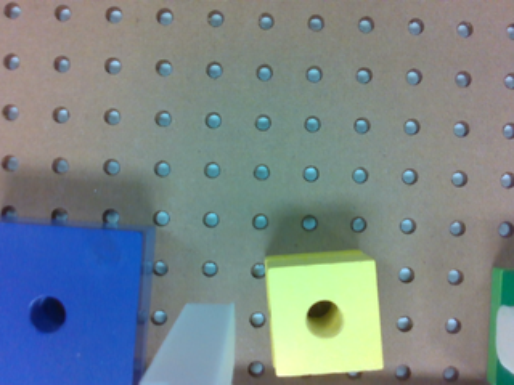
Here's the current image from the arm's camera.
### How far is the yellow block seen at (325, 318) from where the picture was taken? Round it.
The yellow block seen at (325, 318) sits about 25 centimetres away.

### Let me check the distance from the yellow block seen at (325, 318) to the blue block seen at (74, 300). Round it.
Around 12 centimetres, point to point.

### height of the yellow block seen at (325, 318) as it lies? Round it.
I'd say 3 centimetres.

